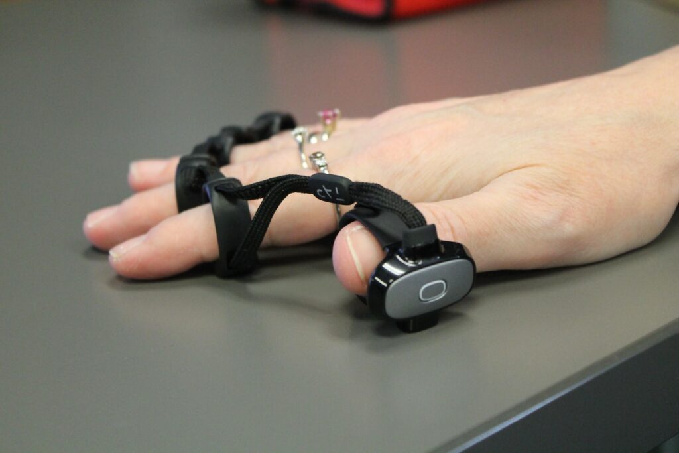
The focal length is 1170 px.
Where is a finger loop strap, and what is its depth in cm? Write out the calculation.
Pixel: (221, 154)
Edge pixels: (174, 190), (279, 112)
Apparent size = √((279 - 174)² + (190 - 112)²) = 131 px
Physical size ≈ 4.6 cm
Depth = focal length × physical size / apparent size = 1170 × 4.6 / 131 = 41.1 cm
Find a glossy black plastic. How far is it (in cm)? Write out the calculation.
Pixel: (410, 265)
Edge pixels: (368, 294), (465, 249)
Apparent size = √((465 - 368)² + (294 - 249)²) = 107 px
Physical size ≈ 2.7 cm
Depth = focal length × physical size / apparent size = 1170 × 2.7 / 107 = 29.5 cm
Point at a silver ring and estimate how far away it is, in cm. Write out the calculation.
Pixel: (323, 168)
Edge pixels: (315, 151), (339, 223)
Apparent size = √((339 - 315)² + (223 - 151)²) = 76 px
Physical size ≈ 2.3 cm
Depth = focal length × physical size / apparent size = 1170 × 2.3 / 76 = 35.4 cm
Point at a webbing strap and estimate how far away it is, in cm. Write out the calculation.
Pixel: (320, 192)
Edge pixels: (215, 190), (416, 207)
Apparent size = √((416 - 215)² + (207 - 190)²) = 202 px
Physical size ≈ 5.5 cm
Depth = focal length × physical size / apparent size = 1170 × 5.5 / 202 = 31.9 cm
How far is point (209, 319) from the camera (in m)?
0.319
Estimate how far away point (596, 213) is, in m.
0.321
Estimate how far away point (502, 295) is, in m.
0.312
